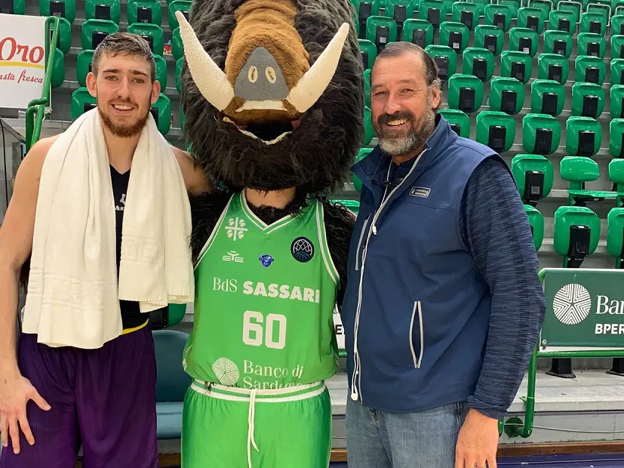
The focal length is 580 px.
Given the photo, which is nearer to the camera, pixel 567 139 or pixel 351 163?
pixel 351 163

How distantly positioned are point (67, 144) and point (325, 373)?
3.15ft

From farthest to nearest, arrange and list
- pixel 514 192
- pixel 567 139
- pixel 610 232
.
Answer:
1. pixel 567 139
2. pixel 610 232
3. pixel 514 192

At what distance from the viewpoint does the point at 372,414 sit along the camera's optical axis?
5.02 feet

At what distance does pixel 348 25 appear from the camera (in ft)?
5.08

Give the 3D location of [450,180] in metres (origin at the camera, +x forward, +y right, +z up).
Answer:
(1.41, 0.33, 0.13)

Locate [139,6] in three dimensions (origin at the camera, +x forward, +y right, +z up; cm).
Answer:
(684, -207, 272)

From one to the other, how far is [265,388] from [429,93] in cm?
90

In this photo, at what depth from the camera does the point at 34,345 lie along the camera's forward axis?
1.55 metres

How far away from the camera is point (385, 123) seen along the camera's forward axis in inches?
58.1

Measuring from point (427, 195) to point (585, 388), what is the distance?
8.61ft

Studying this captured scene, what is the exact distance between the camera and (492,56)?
688cm

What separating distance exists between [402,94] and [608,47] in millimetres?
8401

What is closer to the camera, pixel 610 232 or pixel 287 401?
pixel 287 401

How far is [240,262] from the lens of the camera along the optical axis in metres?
1.60

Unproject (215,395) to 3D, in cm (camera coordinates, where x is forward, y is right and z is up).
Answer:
(160, -27, -45)

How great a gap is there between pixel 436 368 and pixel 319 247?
450 mm

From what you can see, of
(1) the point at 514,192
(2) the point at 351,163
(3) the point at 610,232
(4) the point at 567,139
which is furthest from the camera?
(4) the point at 567,139

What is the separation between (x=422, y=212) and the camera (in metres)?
1.42

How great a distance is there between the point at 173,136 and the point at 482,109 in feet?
12.0

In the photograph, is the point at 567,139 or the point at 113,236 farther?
the point at 567,139

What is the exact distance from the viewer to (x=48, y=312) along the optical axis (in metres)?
1.46

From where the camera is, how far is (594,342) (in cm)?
296
